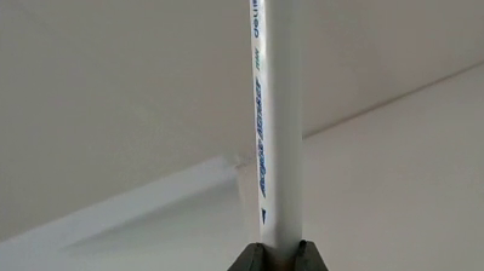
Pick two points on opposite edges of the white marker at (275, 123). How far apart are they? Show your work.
Physical size: about 1.2 cm
Opposite edges: (256, 123), (299, 123)
Size in the image = 299 - 256 = 43 px
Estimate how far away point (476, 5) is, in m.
0.68
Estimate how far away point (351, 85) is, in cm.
78.5
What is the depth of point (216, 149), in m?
0.85
